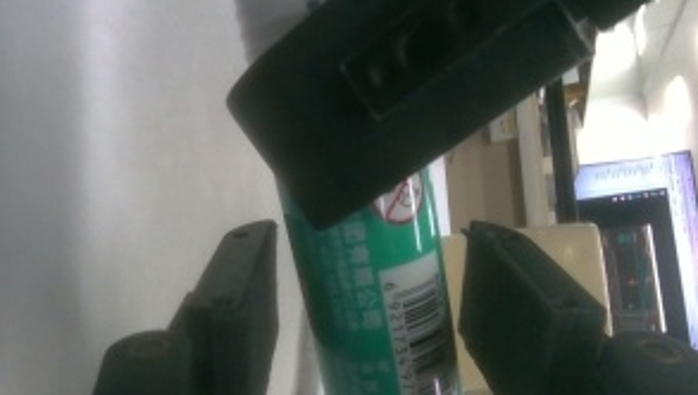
Prompt: State how much farther from the camera the surface at (136, 27) is than the surface at (251, 339). I need it in inches.
Response: about 2.0 in

Prompt: What's the range from the camera to the surface at (603, 77), in inches?
Response: about 164.0 in

Prompt: What's the depth of the surface at (58, 277) in this frame, in inches?
Response: about 3.9 in

Prompt: For this image, determine the depth of the surface at (527, 134). I need it in inches.
Response: about 62.0 in

Prompt: Depth reading at the surface at (153, 53), in inches?
Response: about 5.4 in

Prompt: What distance separates the surface at (603, 77) from the surface at (153, 53), in inches?
Response: about 181.0 in

Prompt: Distance of the surface at (222, 170) from the lens, in inches?
Response: about 6.2 in

Prompt: Distance between the surface at (58, 277) and the surface at (251, 339) please
I need it in inches.
Response: about 1.8 in

